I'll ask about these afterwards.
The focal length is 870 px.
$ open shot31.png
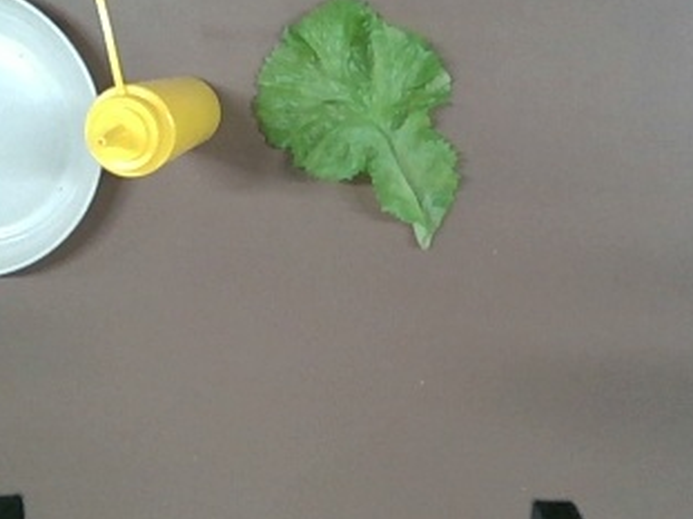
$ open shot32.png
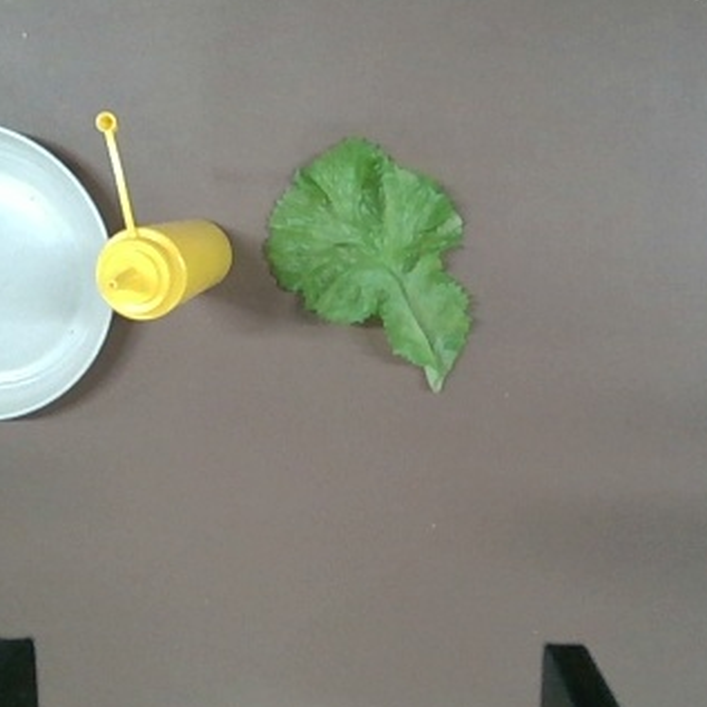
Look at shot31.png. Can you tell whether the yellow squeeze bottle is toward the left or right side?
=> Left.
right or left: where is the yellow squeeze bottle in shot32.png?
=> Left.
